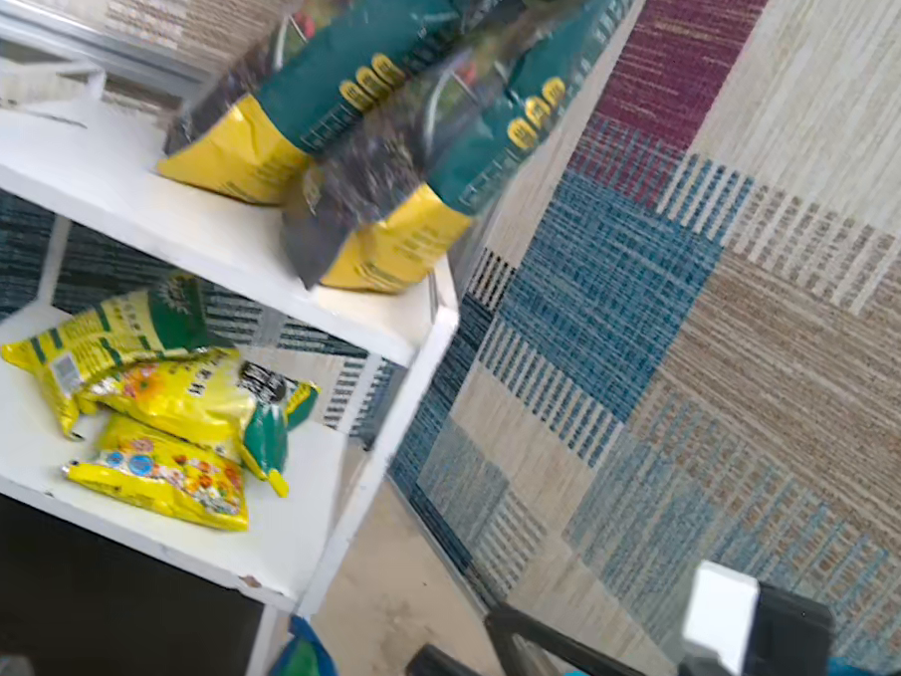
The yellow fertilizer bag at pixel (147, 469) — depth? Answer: approximately 16.1 in
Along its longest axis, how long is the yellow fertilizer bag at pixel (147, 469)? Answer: approximately 3.9 in
